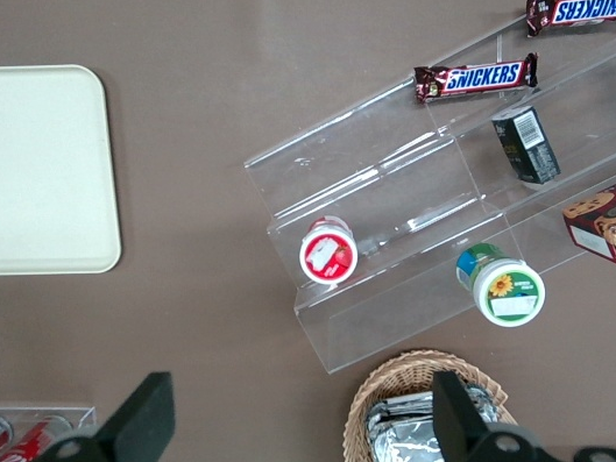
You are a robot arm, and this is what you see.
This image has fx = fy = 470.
What is the true 3D distance from the surface at (459, 7) to the surface at (155, 364)? Around 588 millimetres, point to point.
Say which is nearer to the lens: the surface at (280, 359) or the surface at (391, 85). The surface at (391, 85) is closest.
Give me the depth of the surface at (522, 127). Maybe 412 millimetres.
Which is closer to where the photo was taken from, the surface at (459, 7) or the surface at (155, 364)? The surface at (459, 7) is closer to the camera.
What's the as-the-crow-flies distance from the surface at (391, 85) to the surface at (522, 127)? About 170 millimetres, straight-line.
